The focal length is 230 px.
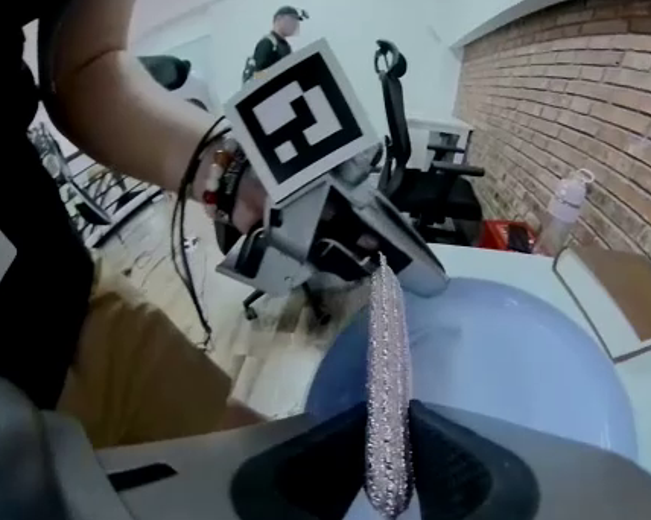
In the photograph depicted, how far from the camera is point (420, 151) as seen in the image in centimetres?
199.1

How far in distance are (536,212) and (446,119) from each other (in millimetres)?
1376

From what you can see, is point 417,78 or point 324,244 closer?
point 324,244

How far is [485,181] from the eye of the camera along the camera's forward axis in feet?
3.785

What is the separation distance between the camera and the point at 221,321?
49.07 inches

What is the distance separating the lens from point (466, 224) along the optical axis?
1.458 m

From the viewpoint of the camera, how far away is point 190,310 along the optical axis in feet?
4.264

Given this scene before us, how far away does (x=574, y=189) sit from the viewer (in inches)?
13.88

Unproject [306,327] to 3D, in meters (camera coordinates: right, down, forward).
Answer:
(-0.102, 0.333, 1.135)

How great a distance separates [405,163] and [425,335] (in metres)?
1.149

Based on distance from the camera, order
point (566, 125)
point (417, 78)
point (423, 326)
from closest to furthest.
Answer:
point (423, 326) → point (566, 125) → point (417, 78)

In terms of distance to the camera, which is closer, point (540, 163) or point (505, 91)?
point (540, 163)

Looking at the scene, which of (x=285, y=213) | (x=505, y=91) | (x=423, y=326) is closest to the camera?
(x=285, y=213)

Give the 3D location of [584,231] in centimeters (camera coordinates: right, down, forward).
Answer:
(73.8, -11.5, 40.5)

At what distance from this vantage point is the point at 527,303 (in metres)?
0.155

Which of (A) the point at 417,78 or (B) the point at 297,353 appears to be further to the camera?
(A) the point at 417,78

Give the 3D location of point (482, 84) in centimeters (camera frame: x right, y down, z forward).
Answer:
(99.6, -129.7, 118.4)

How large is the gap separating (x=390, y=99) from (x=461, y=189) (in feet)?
2.103

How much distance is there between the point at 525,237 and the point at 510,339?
2.524 ft

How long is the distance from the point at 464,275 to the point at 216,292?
146.1cm

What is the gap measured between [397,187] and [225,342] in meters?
1.158

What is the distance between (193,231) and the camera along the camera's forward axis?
2.069 m

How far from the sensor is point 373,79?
1980mm
